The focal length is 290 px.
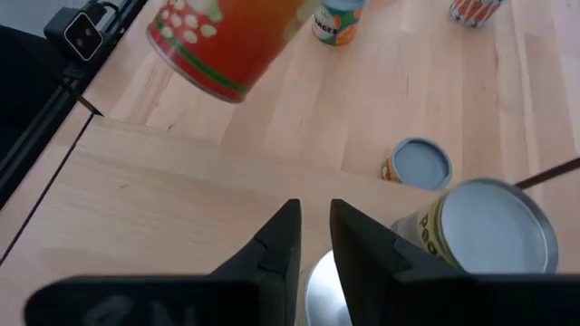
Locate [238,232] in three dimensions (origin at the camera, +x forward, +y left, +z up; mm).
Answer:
(257, 43, -62)

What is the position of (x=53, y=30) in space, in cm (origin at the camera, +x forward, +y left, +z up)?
(32.6, 26.4, 14.7)

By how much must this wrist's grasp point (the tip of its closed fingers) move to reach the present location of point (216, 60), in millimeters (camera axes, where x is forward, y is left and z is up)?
(39, 47, 70)

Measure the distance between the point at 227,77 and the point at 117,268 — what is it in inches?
7.45

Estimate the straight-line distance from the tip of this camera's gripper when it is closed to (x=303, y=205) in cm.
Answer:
16.2

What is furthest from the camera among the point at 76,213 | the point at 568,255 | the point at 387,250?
the point at 568,255

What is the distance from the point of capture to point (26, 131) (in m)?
0.33

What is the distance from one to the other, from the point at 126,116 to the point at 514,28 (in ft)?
1.88

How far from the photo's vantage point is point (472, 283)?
36 mm

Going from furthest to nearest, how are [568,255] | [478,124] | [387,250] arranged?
1. [478,124]
2. [568,255]
3. [387,250]

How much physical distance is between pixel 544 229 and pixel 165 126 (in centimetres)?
35.4

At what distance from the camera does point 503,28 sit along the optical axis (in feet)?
1.47

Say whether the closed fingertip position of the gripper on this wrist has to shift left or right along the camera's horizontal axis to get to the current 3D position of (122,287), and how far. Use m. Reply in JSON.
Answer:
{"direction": "left", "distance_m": 0.030}

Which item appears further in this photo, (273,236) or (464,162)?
(464,162)

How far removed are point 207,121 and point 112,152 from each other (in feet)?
0.36

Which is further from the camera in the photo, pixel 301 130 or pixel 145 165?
pixel 301 130

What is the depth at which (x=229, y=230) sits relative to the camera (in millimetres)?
257

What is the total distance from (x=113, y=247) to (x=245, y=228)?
0.11 m

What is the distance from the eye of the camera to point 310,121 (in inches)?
14.16

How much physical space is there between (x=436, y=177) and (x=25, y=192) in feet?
1.42

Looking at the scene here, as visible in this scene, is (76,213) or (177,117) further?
(177,117)

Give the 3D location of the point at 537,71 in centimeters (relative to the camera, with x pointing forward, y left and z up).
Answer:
(41.4, -35.5, 12.9)

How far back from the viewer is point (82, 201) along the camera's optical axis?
0.852ft

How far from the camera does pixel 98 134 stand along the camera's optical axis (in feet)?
0.95

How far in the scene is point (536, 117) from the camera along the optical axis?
38.1 centimetres

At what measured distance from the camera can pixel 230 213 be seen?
26.3cm

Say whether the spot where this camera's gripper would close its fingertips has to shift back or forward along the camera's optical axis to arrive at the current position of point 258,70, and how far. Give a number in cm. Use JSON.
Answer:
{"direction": "forward", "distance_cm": 5.2}
